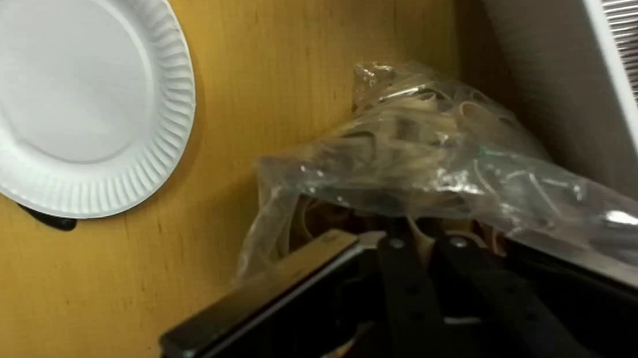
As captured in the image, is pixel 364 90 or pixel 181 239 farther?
pixel 181 239

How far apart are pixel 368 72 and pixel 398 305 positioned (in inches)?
9.45

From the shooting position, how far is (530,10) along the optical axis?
0.643 feet

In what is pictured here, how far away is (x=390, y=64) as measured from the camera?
0.304 m

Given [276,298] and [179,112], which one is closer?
[276,298]

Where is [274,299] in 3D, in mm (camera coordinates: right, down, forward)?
(-10, 28, 99)

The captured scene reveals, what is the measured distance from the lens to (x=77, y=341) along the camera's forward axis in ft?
1.344

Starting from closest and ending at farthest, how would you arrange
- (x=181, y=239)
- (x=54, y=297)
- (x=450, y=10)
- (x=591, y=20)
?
(x=591, y=20) → (x=450, y=10) → (x=181, y=239) → (x=54, y=297)

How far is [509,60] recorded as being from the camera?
0.913 feet

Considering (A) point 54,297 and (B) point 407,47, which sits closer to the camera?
(B) point 407,47

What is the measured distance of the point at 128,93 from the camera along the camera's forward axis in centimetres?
33.8

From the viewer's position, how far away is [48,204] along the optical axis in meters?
0.360

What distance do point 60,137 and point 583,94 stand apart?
0.370 meters

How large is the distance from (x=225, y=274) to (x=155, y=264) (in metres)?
0.063

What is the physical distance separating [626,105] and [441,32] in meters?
0.170

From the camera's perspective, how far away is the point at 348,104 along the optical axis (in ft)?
1.032

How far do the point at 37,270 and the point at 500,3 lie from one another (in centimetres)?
43.4

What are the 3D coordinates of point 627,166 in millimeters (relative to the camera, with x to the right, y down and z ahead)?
(121, -5, 163)

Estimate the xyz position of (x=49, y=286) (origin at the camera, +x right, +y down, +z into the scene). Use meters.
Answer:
(-0.248, 0.100, 0.399)

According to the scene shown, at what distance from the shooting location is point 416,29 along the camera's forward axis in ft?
0.972

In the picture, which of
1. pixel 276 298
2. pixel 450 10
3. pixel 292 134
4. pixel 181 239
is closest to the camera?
pixel 276 298

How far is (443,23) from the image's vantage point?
11.54 inches

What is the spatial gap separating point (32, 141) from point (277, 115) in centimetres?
21.0
